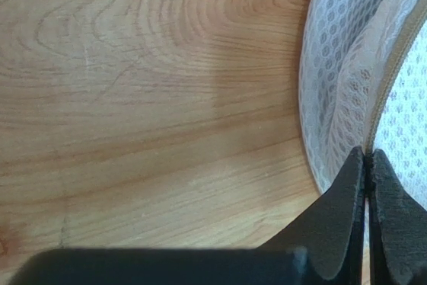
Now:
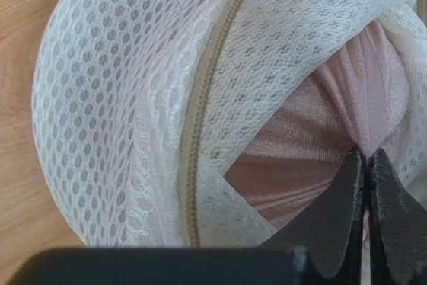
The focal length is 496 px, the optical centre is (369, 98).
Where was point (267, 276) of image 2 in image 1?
on the gripper
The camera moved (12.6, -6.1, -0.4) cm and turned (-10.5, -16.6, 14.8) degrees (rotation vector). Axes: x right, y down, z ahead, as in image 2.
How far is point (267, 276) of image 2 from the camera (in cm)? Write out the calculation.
In image 1: it moves with the camera, so can't triangulate
Estimated depth ≈ 3.3 cm
